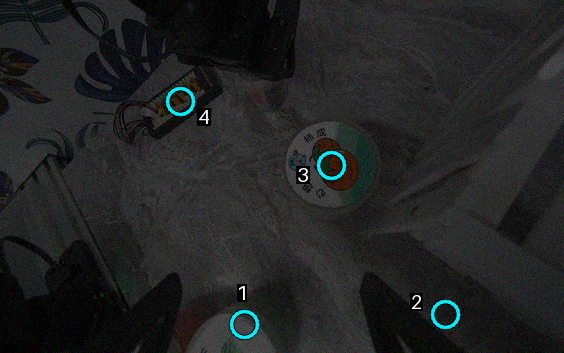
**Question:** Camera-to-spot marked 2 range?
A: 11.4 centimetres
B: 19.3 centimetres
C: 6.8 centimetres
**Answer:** B: 19.3 centimetres

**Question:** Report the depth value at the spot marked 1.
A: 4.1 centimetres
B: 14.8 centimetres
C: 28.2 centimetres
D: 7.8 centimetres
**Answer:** B: 14.8 centimetres

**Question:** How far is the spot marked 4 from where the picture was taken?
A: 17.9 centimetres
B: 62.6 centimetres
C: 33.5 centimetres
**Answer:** C: 33.5 centimetres

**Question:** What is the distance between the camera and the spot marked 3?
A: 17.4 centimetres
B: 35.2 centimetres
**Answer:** A: 17.4 centimetres

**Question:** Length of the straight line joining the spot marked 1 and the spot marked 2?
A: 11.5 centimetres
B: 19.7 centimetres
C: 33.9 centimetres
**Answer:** B: 19.7 centimetres

